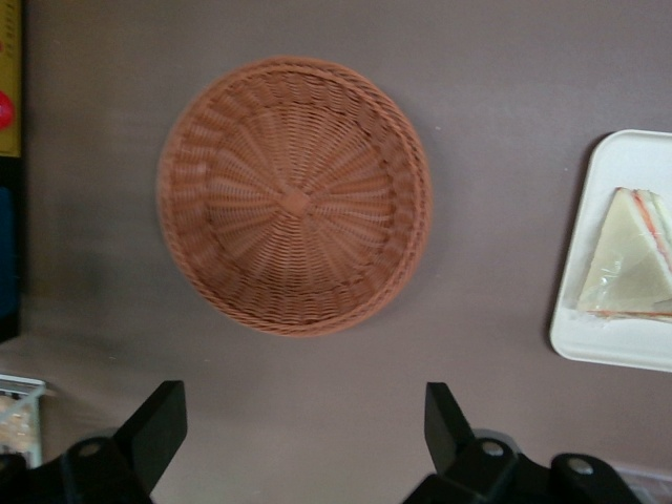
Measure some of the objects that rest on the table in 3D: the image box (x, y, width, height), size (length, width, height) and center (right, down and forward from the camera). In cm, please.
brown wicker basket: [159, 57, 273, 279], [28.3, 28.3, 5.9], [-4.5, -5.3, 45.5] cm

